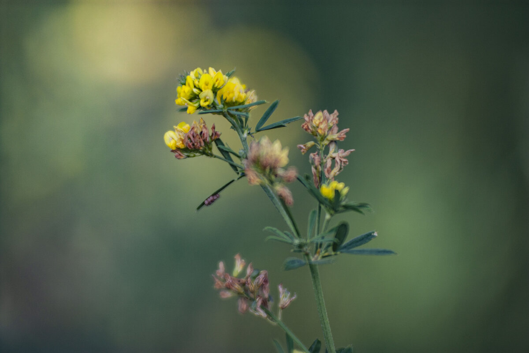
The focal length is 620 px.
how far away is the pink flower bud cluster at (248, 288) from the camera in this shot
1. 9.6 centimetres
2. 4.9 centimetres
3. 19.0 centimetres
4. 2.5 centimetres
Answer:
3
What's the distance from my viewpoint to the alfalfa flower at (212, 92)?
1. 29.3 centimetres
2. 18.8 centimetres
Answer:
2
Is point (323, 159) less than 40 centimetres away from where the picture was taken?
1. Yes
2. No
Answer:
1
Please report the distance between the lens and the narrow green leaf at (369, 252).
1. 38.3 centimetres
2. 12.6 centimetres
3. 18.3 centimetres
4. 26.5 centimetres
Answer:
3
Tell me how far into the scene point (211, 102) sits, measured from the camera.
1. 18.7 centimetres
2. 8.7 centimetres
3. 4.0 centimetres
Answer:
1
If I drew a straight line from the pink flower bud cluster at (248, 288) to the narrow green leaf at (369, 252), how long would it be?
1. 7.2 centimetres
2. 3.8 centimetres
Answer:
2
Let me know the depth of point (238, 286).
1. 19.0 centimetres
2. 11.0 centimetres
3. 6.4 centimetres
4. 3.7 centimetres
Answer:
1
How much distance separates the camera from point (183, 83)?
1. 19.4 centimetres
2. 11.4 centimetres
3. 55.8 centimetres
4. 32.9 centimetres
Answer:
1
